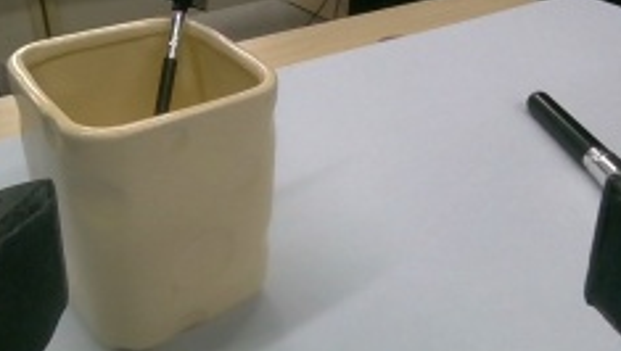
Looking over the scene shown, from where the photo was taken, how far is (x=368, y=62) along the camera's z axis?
479 mm

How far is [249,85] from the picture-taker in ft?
0.719

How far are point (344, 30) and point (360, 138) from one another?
0.237m

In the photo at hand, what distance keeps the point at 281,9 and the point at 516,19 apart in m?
1.389

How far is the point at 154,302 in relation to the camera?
213mm

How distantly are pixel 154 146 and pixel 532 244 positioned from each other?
21.8 centimetres

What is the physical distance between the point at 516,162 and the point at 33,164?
28.6cm

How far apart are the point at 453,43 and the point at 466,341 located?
0.334 m

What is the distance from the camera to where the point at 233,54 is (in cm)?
22.2

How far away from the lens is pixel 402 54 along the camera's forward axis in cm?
49.6

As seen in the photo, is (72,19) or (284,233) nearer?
(284,233)

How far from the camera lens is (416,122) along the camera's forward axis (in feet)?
1.327

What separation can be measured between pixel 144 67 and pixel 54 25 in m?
1.344

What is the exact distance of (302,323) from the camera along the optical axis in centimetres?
25.5

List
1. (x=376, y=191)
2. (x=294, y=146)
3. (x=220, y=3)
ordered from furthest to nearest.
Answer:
1. (x=220, y=3)
2. (x=294, y=146)
3. (x=376, y=191)

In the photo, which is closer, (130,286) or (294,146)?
(130,286)

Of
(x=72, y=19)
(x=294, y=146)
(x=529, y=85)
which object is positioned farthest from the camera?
(x=72, y=19)

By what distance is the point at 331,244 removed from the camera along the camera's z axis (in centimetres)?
29.7

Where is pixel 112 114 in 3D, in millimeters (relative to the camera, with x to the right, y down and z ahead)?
(-87, -27, 245)

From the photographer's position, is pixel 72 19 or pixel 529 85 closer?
pixel 529 85

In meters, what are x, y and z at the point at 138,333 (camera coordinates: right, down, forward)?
(-0.068, 0.062, 0.221)

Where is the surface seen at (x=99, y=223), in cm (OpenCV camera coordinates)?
(-6.9, 1.6, 18.3)

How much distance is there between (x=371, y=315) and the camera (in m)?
0.262
